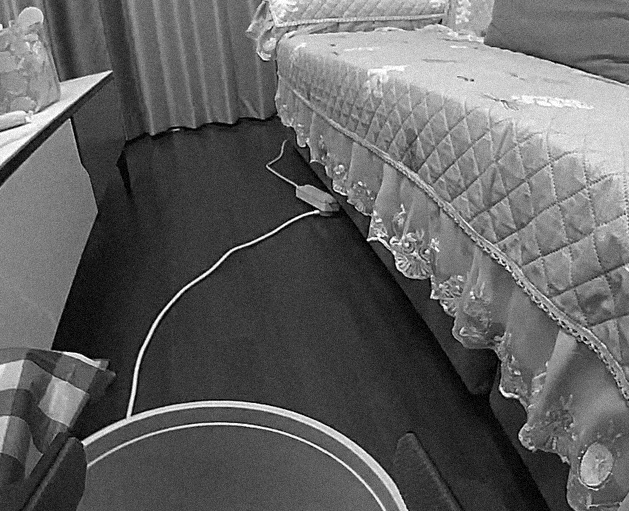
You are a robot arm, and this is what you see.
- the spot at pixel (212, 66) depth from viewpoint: 1980 mm.
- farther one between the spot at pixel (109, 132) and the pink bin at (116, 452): The spot at pixel (109, 132).
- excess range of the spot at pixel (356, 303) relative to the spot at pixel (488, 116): 401 mm.
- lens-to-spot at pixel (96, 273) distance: 1002 mm.
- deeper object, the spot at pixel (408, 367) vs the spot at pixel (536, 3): The spot at pixel (536, 3).
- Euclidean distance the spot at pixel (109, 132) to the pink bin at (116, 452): 1038 mm.
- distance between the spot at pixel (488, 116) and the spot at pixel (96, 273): 887 mm.
